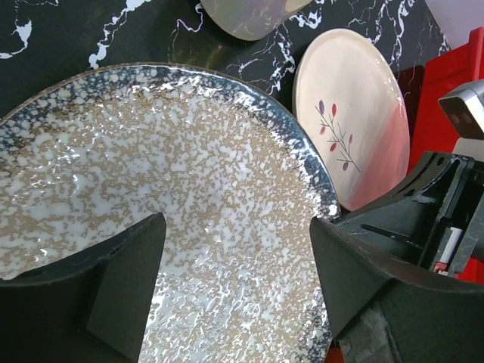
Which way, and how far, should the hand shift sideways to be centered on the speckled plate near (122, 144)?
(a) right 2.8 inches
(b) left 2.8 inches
(b)
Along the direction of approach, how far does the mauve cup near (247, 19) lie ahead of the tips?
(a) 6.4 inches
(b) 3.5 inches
(a)
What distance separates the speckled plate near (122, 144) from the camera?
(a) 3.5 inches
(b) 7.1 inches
(b)
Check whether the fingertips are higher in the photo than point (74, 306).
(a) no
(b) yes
(b)
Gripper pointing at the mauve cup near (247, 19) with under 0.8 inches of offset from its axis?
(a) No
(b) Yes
(a)
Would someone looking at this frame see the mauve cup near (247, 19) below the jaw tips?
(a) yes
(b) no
(b)
